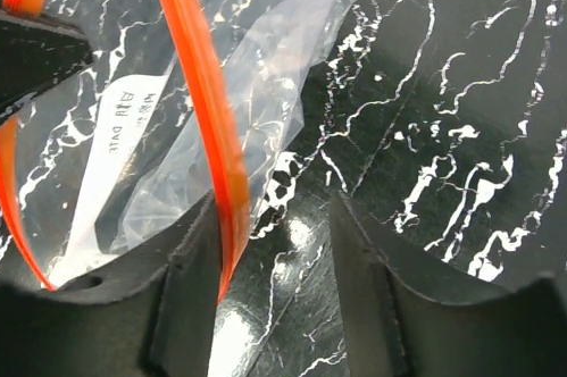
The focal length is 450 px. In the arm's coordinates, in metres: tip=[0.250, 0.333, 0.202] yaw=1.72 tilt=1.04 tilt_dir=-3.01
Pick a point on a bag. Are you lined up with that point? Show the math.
Bag: at (266, 2)
Going straight down, the gripper lands at: (271, 211)
Error right in the picture ≈ -0.004 m
Error up in the picture ≈ 0.164 m
Picture right, in the arm's axes = (cos(yaw), sin(yaw)) = (cos(1.72), sin(1.72)) = (-0.149, 0.989)
Picture up, in the arm's axes = (-sin(yaw), cos(yaw)) = (-0.989, -0.149)
Move = error right * picture right + error up * picture up = -0.004 * (-0.149, 0.989) + 0.164 * (-0.989, -0.149) = (-0.162, -0.028) m
Goal = tip + move = (0.250, 0.333) + (-0.162, -0.028) = (0.088, 0.305) m
Length of the move = sqrt((-0.162)^2 + (-0.028)^2) = 0.164 m
Lined up (within 0.02 m)? 0.164 >= 0.02, so no
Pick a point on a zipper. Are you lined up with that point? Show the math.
Zipper: at (186, 59)
Going straight down, the gripper lands at: (271, 211)
Error right in the picture ≈ -0.024 m
Error up in the picture ≈ 0.035 m
Picture right, in the arm's axes = (cos(yaw), sin(yaw)) = (cos(1.72), sin(1.72)) = (-0.149, 0.989)
Picture up, in the arm's axes = (-sin(yaw), cos(yaw)) = (-0.989, -0.149)
Move = error right * picture right + error up * picture up = -0.024 * (-0.149, 0.989) + 0.035 * (-0.989, -0.149) = (-0.031, -0.029) m
Goal = tip + move = (0.250, 0.333) + (-0.031, -0.029) = (0.219, 0.304) m
Length of the move = sqrt((-0.031)^2 + (-0.029)^2) = 0.042 m
Lined up (within 0.02 m)? 0.042 >= 0.02, so no
